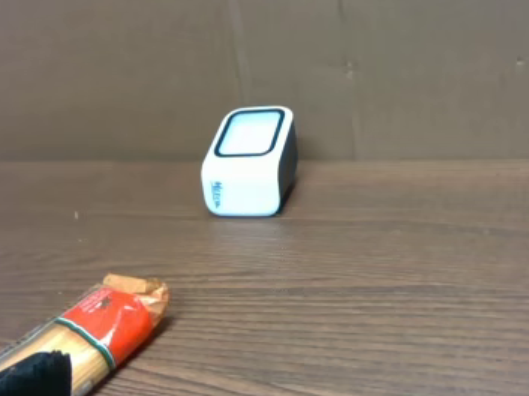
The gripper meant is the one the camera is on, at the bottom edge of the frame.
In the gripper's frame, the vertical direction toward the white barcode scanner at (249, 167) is down.
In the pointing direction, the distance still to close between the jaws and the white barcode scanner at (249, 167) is 415 mm.
